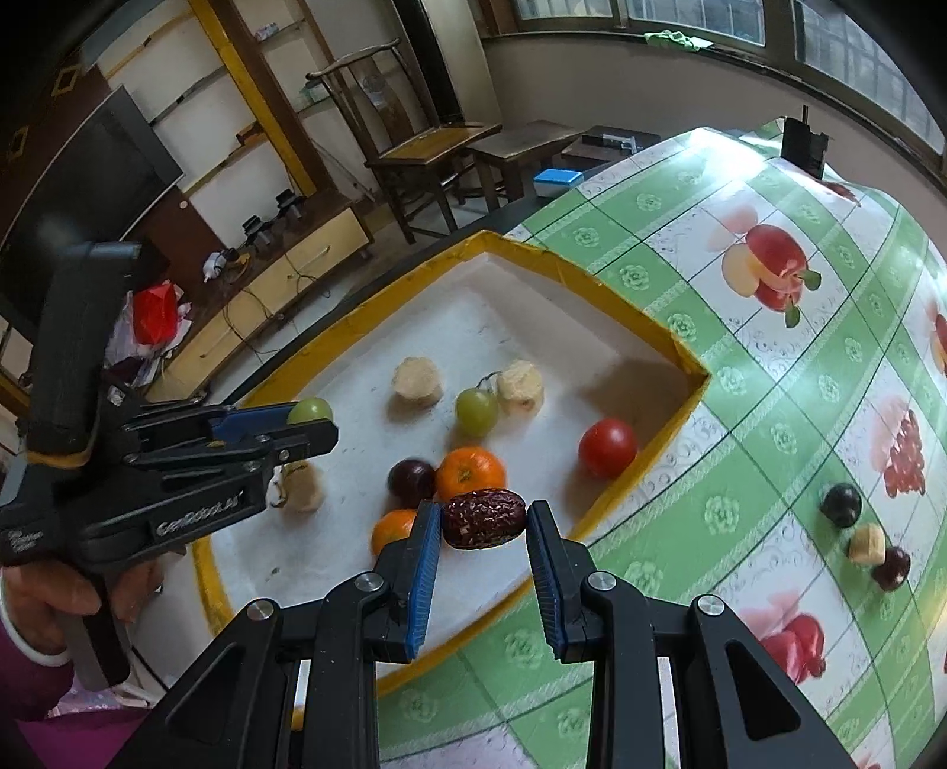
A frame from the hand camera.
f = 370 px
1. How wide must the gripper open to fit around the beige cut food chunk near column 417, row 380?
3.0 centimetres
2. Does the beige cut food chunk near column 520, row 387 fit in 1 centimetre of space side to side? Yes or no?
no
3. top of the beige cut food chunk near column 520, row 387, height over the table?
2.4 centimetres
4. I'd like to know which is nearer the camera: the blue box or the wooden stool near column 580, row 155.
the blue box
